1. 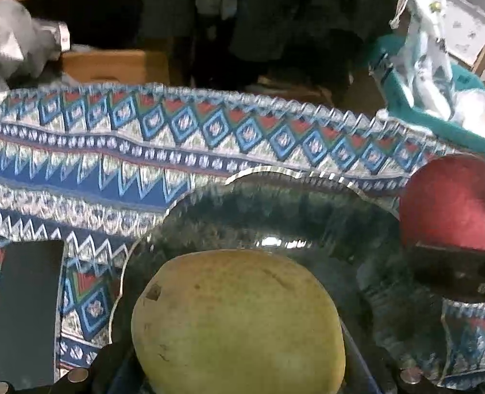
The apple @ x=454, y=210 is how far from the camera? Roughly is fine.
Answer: About 10 cm
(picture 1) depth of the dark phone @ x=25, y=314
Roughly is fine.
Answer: About 19 cm
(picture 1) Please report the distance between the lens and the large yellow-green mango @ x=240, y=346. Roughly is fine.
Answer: About 6 cm
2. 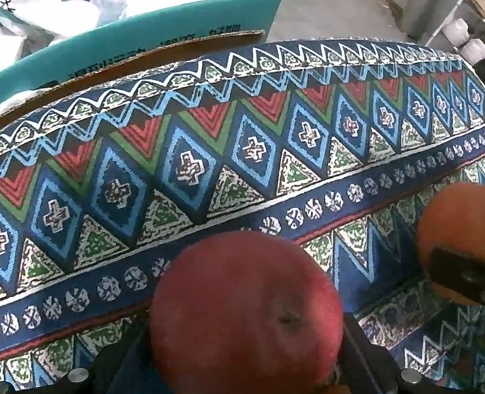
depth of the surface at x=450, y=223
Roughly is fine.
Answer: About 11 cm
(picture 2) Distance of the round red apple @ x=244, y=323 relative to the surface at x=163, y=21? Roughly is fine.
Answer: About 26 cm
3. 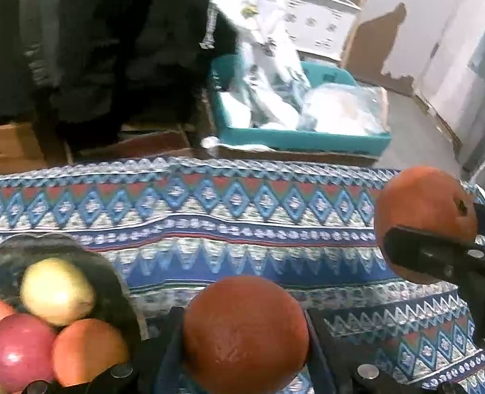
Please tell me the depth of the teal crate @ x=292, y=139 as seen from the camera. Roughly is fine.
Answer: About 50 cm
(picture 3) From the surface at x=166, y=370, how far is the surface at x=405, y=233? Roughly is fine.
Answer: About 11 cm
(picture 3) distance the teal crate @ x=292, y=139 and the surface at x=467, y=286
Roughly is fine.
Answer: About 44 cm
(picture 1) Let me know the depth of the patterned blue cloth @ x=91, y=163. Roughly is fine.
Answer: About 28 cm
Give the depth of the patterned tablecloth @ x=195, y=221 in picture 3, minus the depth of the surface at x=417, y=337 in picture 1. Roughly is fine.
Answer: 12 cm
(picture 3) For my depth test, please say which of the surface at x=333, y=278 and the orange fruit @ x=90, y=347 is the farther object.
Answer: The surface at x=333, y=278
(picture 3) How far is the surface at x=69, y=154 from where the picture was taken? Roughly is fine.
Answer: About 79 cm
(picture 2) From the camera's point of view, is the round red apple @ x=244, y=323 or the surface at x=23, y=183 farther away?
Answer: The surface at x=23, y=183
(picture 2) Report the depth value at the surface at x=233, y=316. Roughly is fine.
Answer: About 8 cm
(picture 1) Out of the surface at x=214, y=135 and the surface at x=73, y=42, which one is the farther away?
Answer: The surface at x=73, y=42
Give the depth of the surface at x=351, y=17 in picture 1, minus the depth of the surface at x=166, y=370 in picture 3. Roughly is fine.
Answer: 39 cm
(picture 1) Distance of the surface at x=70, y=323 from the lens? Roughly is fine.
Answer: About 20 cm
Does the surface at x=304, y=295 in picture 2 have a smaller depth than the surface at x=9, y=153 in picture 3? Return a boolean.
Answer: True
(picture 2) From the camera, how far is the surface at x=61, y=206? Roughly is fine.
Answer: About 12 cm
